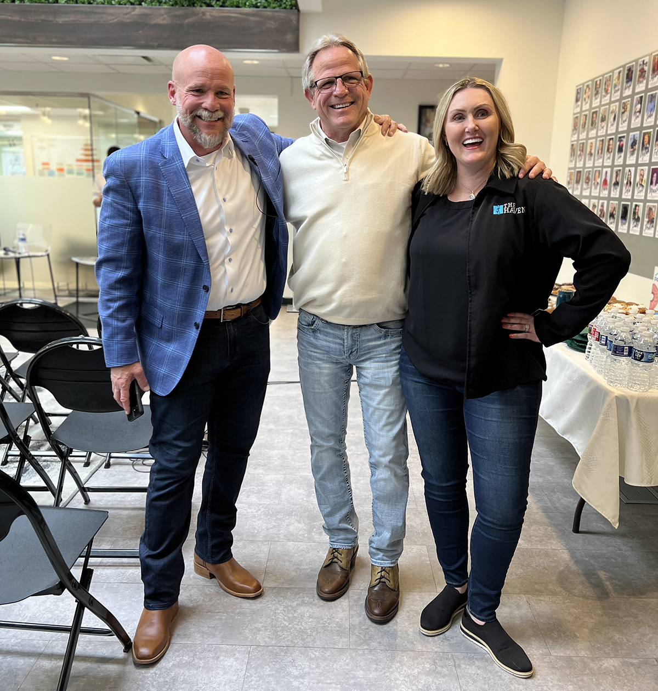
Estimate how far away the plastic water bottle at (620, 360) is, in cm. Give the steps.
Edges: (623, 327), (615, 386)
True span ≈ 22.7 cm
Apparent span = √((623 − 615)² + (386 − 327)²) = 60 px
Focal length ≈ 580 px
Depth = focal length × true span / apparent span = 580 × 22.7 / 60 = 219.4 cm
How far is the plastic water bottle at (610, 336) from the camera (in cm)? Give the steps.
Edges: (619, 317), (602, 376)
True span ≈ 23.8 cm
Apparent span = √((619 − 602)² + (376 − 317)²) = 61 px
Depth = focal length × true span / apparent span = 580 × 23.8 / 61 = 226.3 cm
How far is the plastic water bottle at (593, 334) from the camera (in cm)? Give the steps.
Edges: (599, 313), (589, 360)
True span ≈ 20.3 cm
Apparent span = √((599 − 589)² + (360 − 313)²) = 48 px
Depth = focal length × true span / apparent span = 580 × 20.3 / 48 = 245.3 cm
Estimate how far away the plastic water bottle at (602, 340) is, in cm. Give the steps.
Edges: (612, 312), (595, 371)
True span ≈ 24.5 cm
Apparent span = √((612 − 595)² + (371 − 312)²) = 61 px
Depth = focal length × true span / apparent span = 580 × 24.5 / 61 = 233.0 cm
